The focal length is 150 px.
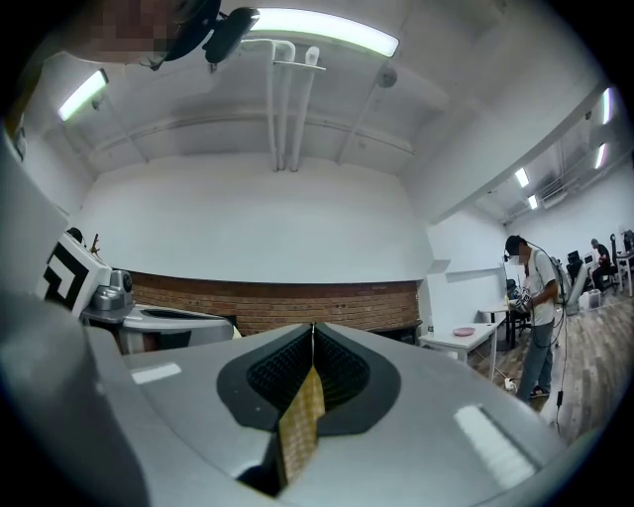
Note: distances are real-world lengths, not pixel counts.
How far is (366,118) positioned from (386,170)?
88.6 centimetres

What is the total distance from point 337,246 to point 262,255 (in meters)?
0.743

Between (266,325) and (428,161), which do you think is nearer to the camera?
(266,325)

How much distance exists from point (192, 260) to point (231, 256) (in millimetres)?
393

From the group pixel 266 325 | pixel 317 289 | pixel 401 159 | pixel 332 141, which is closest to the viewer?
pixel 266 325

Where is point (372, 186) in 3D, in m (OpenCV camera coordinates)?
(0.795, -0.890, 1.920)

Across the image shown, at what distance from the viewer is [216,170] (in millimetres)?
1498

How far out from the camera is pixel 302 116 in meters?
1.083

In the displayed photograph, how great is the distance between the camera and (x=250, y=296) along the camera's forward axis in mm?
1321

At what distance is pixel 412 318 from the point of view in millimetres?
1607

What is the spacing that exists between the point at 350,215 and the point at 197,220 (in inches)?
65.01

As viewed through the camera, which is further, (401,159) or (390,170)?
(390,170)

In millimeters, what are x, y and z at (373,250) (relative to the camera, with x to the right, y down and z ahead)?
(645, -4, 1598)

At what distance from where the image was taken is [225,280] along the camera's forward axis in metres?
1.192

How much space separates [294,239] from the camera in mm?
1442

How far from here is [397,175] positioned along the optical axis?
84.31 inches

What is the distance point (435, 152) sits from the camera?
140.8cm

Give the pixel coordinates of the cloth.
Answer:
(300, 421)
